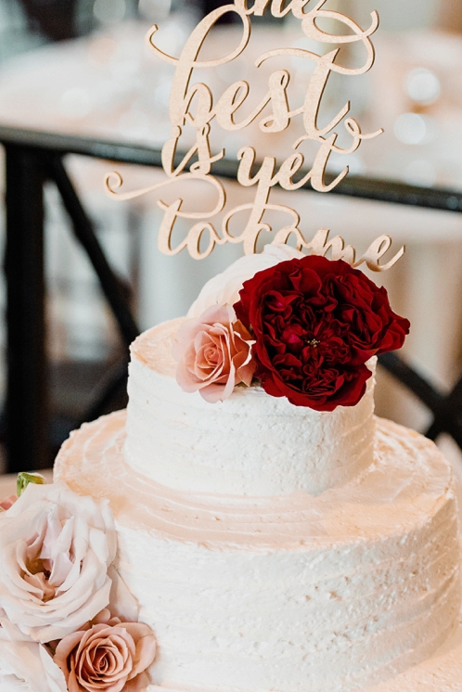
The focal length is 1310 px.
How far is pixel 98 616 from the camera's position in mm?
1122

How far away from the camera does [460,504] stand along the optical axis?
193 centimetres

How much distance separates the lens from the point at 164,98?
3641 millimetres

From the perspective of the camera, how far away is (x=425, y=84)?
3.70 metres

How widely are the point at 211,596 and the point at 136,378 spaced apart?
224mm

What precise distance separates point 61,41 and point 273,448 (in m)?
6.26

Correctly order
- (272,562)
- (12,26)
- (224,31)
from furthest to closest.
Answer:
(12,26) → (224,31) → (272,562)

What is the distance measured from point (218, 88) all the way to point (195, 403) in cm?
242

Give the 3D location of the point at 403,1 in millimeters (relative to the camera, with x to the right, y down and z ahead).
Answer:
(1074, -2152, 8128)

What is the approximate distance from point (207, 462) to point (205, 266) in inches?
73.5

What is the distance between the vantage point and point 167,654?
113cm

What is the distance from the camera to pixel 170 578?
3.66ft

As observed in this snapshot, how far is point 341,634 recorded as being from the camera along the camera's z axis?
3.69 ft

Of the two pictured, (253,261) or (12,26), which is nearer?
(253,261)

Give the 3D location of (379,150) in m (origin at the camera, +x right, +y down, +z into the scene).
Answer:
(0.37, -0.49, 3.28)

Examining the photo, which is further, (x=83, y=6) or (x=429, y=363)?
(x=83, y=6)

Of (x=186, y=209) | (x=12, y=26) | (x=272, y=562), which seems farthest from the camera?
(x=12, y=26)

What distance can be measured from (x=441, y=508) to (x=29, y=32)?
5.79 m

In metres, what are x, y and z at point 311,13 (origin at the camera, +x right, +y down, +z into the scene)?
(0.07, -0.31, 1.21)

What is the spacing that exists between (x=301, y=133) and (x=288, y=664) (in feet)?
7.66

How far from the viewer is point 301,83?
359 cm

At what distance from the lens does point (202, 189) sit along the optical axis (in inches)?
119

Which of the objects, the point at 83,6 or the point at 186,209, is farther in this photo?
the point at 83,6
